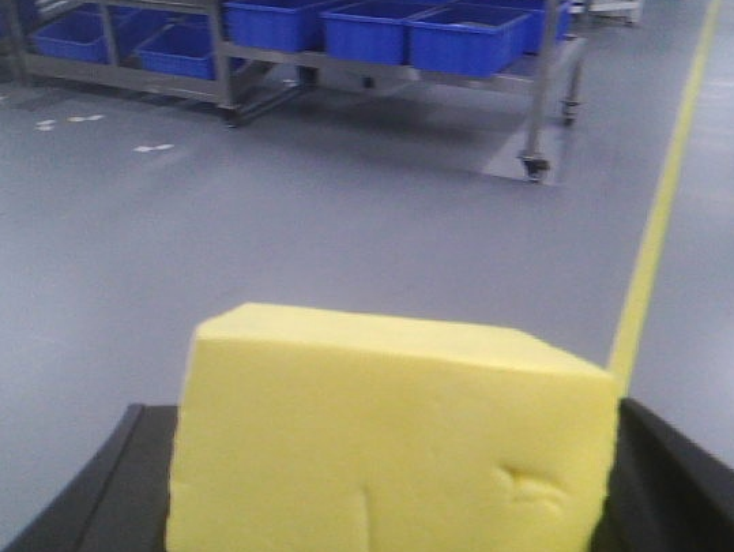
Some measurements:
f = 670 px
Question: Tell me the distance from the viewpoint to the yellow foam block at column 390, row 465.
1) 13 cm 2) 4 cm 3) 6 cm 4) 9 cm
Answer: 4

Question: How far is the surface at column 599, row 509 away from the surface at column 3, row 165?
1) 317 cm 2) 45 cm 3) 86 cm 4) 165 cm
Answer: 1

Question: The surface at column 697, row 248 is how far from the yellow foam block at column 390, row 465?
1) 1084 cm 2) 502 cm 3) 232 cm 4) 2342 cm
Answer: 3

